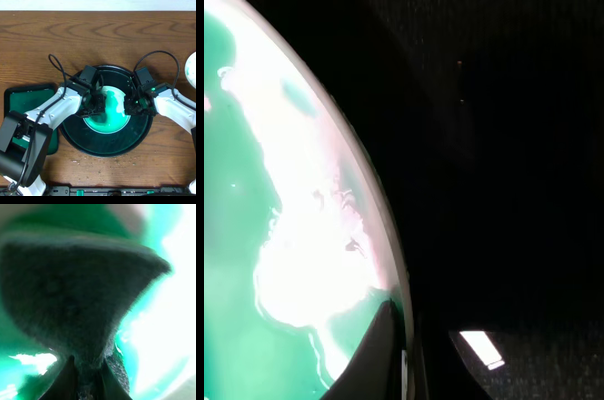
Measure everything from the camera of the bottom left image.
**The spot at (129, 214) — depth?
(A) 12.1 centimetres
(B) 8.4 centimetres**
B

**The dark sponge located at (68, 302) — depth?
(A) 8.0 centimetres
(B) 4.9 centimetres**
A

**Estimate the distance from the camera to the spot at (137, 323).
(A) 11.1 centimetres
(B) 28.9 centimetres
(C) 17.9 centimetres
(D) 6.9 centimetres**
A

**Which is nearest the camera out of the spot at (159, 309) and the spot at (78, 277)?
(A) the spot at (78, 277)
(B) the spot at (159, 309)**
A

